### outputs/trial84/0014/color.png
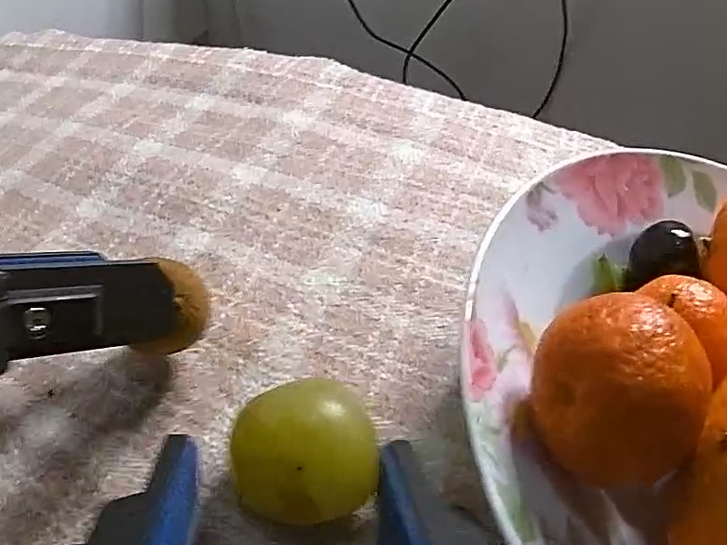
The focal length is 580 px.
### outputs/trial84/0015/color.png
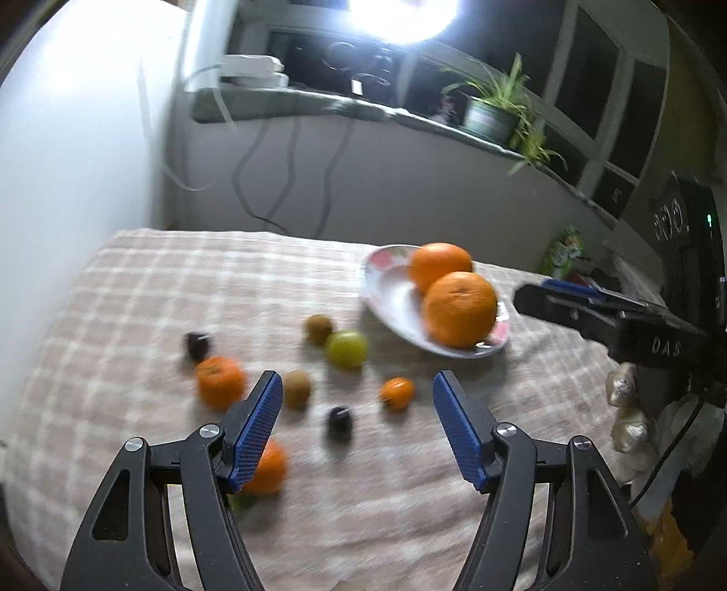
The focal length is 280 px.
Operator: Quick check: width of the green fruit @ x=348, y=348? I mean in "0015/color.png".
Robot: My estimate is 0.036 metres.
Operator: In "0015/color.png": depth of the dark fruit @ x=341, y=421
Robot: 0.176 metres or so.
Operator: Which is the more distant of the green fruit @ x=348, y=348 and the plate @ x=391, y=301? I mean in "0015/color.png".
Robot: It would be the plate.
